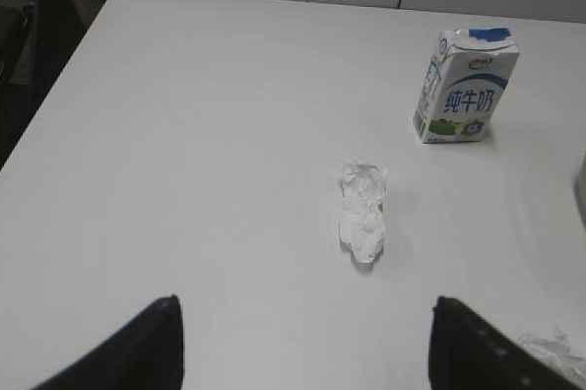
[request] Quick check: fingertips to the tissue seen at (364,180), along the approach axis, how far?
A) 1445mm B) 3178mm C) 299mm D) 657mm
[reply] C)
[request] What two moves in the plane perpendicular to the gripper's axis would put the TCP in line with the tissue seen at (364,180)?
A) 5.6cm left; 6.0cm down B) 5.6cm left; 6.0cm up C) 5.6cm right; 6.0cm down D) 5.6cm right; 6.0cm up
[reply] C)
